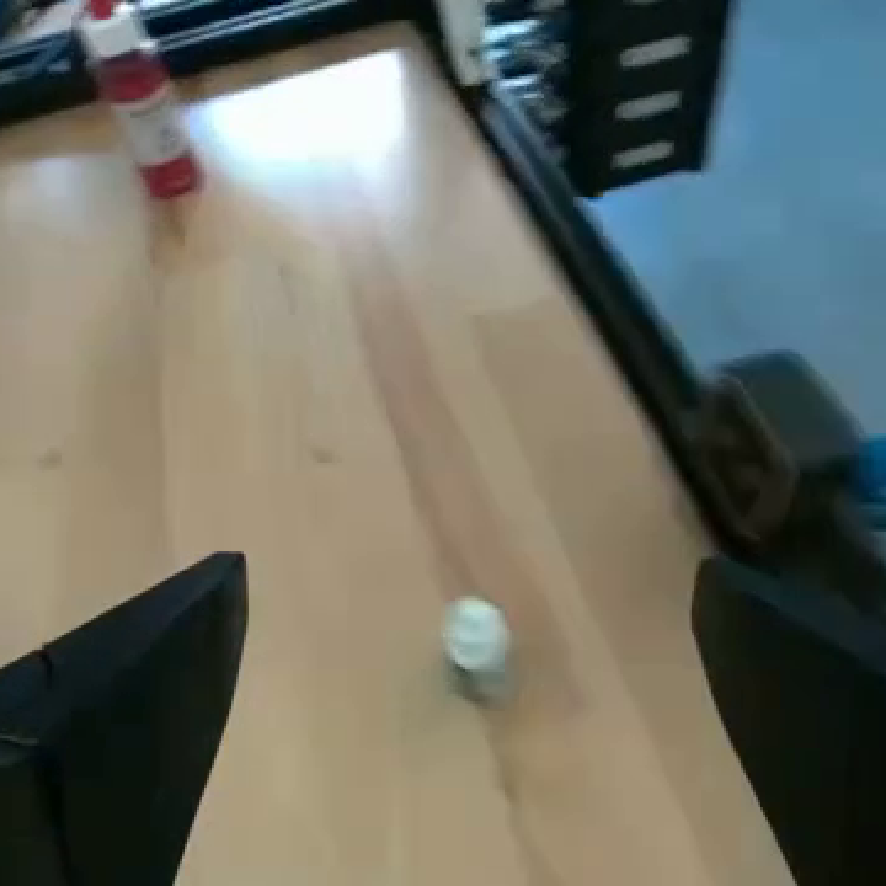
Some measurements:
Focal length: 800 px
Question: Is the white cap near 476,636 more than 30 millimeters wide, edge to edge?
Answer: Nope.

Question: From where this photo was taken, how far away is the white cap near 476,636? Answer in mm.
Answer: The camera is 228 millimeters from the white cap near 476,636.

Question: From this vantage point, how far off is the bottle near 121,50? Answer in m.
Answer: About 0.390 meters.

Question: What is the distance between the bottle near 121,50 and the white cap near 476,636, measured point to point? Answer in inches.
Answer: roughly 13.3 inches

